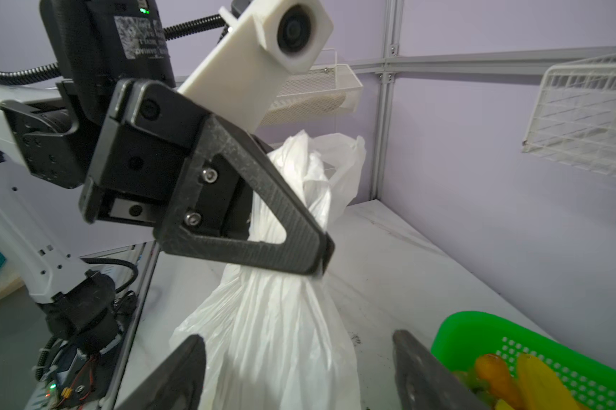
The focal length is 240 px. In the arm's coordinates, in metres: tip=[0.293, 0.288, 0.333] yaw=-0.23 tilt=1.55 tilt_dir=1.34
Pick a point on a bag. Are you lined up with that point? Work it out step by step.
Bag: at (281, 379)
Going straight down, the gripper lands at: (292, 344)
Gap right in the picture ≈ -0.004 m
Gap up in the picture ≈ -0.010 m
Picture right, in the arm's axes = (cos(yaw), sin(yaw)) = (cos(-0.23), sin(-0.23)) = (0.974, -0.228)
Picture up, in the arm's axes = (-sin(yaw), cos(yaw)) = (0.228, 0.974)
Move = gap right × picture right + gap up × picture up = -0.004 × (0.974, -0.228) + (-0.010) × (0.228, 0.974) = (-0.006, -0.009) m
New position = tip + move = (0.293, 0.288) + (-0.006, -0.009) = (0.287, 0.279) m
Distance to move = √((-0.006)² + (-0.009)²) = 0.011 m
Lined up (within 0.02 m)? 0.011 < 0.02, so yes
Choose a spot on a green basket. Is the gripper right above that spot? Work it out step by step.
Green basket: at (474, 334)
Going straight down, the gripper lands at: (292, 344)
Gap right in the picture ≈ 0.245 m
Gap up in the picture ≈ 0.157 m
Picture right, in the arm's axes = (cos(yaw), sin(yaw)) = (cos(-0.23), sin(-0.23)) = (0.974, -0.228)
Picture up, in the arm's axes = (-sin(yaw), cos(yaw)) = (0.228, 0.974)
Move = gap right × picture right + gap up × picture up = 0.245 × (0.974, -0.228) + 0.157 × (0.228, 0.974) = (0.274, 0.097) m
New position = tip + move = (0.293, 0.288) + (0.274, 0.097) = (0.567, 0.385) m
Distance to move = √(0.274² + 0.097²) = 0.291 m
Lined up (within 0.02 m)? 0.291 ≥ 0.02, so no
